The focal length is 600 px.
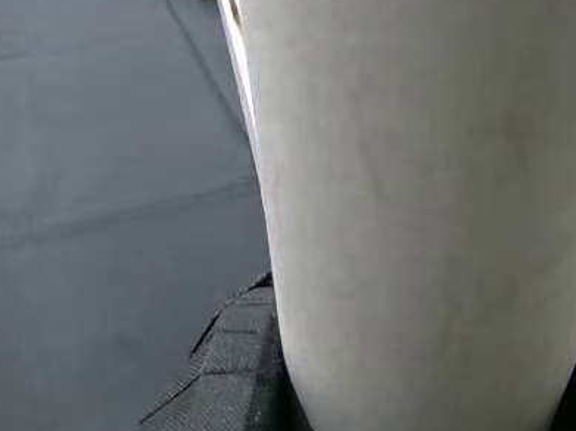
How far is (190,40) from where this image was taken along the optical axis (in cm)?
45.1

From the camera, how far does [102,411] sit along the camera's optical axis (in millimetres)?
215

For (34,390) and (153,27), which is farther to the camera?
(153,27)

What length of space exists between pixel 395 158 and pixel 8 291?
25.0 cm

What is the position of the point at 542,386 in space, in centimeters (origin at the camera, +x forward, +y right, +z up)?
(5.9, 2.6, -1.8)

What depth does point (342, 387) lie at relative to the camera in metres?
0.060

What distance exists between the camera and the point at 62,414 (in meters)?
0.215

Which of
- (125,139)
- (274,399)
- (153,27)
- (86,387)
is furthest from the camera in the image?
(153,27)

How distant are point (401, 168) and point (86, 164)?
30.9 centimetres

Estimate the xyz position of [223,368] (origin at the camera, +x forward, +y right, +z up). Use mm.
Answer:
(69, -7, -17)

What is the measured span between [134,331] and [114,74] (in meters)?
0.229

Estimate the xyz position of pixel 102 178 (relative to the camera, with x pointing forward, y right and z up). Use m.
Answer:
(0.322, -0.095, 0.019)

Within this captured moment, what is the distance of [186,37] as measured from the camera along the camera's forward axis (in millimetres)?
456

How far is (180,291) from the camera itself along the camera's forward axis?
256 millimetres

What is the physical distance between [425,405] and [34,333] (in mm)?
220

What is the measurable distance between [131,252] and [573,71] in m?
0.252

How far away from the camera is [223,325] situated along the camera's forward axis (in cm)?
7.6

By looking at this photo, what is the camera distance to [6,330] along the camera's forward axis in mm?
247

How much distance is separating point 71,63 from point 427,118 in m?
0.424

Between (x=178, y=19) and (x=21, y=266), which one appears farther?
(x=178, y=19)

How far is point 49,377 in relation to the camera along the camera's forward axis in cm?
22.8

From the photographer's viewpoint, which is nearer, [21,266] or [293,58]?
[293,58]

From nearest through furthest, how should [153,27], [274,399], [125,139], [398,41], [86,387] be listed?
1. [398,41]
2. [274,399]
3. [86,387]
4. [125,139]
5. [153,27]
